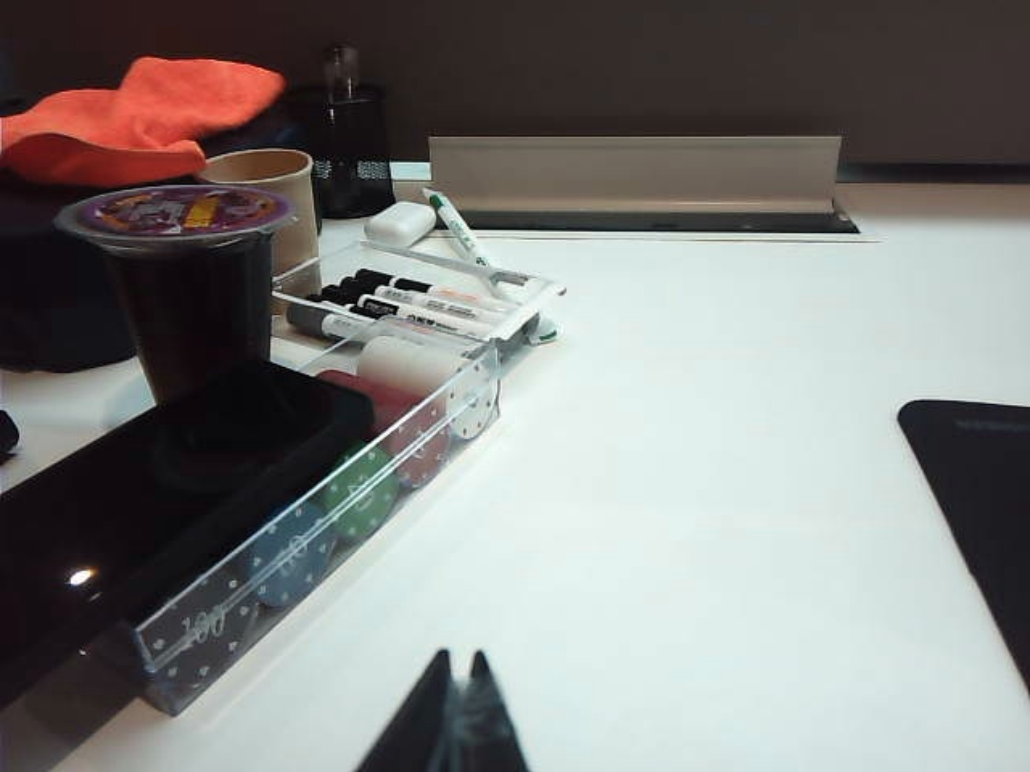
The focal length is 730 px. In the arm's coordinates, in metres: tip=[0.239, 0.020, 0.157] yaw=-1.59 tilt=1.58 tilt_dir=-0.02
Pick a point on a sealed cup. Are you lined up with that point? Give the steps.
Sealed cup: at (185, 282)
Going straight down, the gripper lands: below the picture
Error right in the picture ≈ -0.132 m
Error up in the picture ≈ 0.214 m
Picture right, in the arm's axes = (cos(yaw), sin(yaw)) = (cos(-1.59), sin(-1.59)) = (-0.019, -1.000)
Picture up, in the arm's axes = (-sin(yaw), cos(yaw)) = (1.000, -0.019)
Move = error right × picture right + error up × picture up = -0.132 × (-0.019, -1.000) + 0.214 × (1.000, -0.019) = (0.217, 0.128) m
Target = tip + move = (0.239, 0.020) + (0.217, 0.128) = (0.456, 0.148) m
Length of the move = √(0.217² + 0.128²) = 0.252 m
Lined up (within 0.02 m)? 0.252 ≥ 0.02, so no
